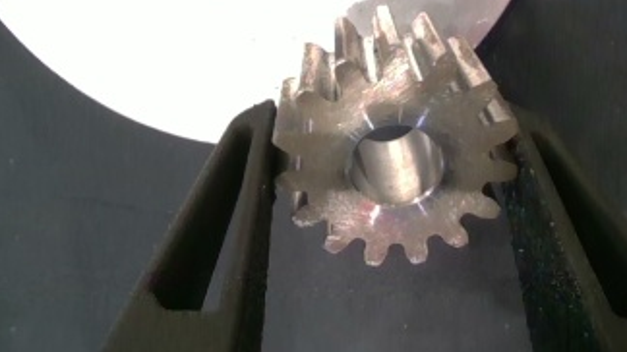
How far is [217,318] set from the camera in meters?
0.076

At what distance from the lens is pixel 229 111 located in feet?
0.535

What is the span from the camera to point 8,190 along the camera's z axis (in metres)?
0.197

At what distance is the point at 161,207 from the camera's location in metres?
0.194

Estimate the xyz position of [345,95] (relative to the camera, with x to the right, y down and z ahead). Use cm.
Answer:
(0.5, -1.3, 10.2)

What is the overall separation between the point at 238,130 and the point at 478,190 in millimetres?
44

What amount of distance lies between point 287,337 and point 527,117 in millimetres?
131

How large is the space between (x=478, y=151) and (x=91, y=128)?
11.8cm

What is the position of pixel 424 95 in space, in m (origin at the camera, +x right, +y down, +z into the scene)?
(0.018, -0.013, 0.102)

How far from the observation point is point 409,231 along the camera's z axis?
0.387 ft

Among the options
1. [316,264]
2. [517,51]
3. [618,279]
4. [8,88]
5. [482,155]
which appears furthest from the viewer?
[316,264]

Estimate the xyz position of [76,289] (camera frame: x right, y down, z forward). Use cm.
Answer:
(-8.0, 3.8, 21.8)

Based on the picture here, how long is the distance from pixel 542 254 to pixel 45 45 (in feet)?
0.424

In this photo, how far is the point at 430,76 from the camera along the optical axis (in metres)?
0.100

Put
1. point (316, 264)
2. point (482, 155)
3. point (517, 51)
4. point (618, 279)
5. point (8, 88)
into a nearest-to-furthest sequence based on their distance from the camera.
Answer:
point (618, 279) < point (482, 155) < point (517, 51) < point (8, 88) < point (316, 264)

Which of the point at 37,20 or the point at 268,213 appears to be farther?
the point at 37,20

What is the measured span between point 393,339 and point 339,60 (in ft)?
0.443

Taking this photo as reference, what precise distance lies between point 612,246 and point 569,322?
0.042 feet

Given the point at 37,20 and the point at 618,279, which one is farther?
the point at 37,20

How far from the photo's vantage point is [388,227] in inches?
4.64

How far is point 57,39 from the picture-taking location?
0.517 feet

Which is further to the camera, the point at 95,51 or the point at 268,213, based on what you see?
the point at 95,51

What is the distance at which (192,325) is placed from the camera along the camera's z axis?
7.5 centimetres
